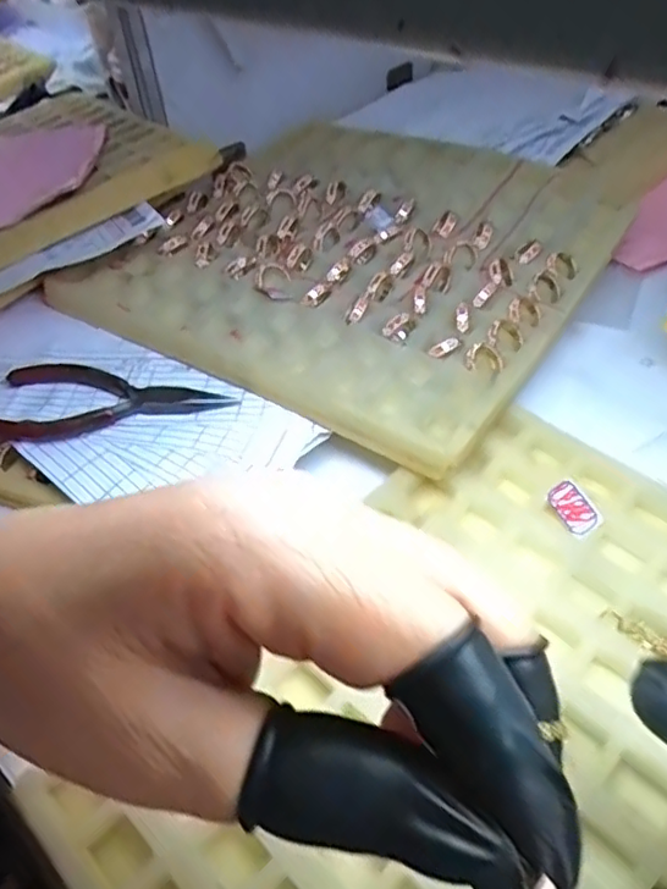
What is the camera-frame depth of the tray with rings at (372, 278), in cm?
41.6
